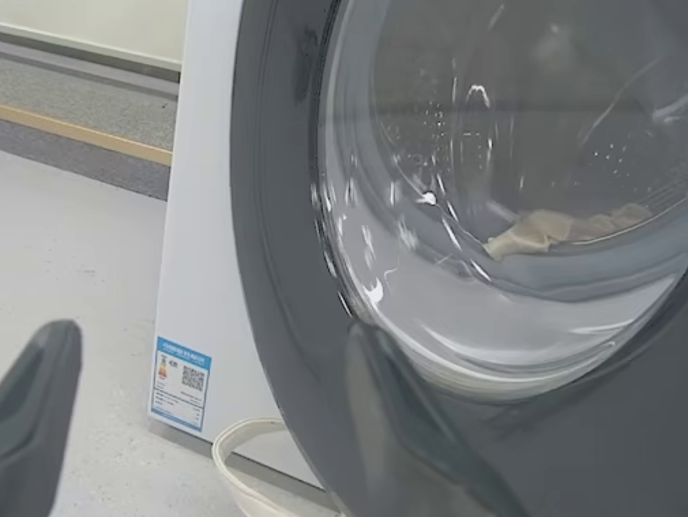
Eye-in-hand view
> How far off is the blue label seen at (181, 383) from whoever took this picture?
72.9 centimeters
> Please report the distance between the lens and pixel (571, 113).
54.4 centimeters
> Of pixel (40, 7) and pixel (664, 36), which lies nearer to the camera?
Pixel (664, 36)
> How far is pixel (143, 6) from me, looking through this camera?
168.8 centimeters
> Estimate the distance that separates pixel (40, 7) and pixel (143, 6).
33.1 centimeters
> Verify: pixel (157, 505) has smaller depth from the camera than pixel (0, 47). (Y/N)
Y
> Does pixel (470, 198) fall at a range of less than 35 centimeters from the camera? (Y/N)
N
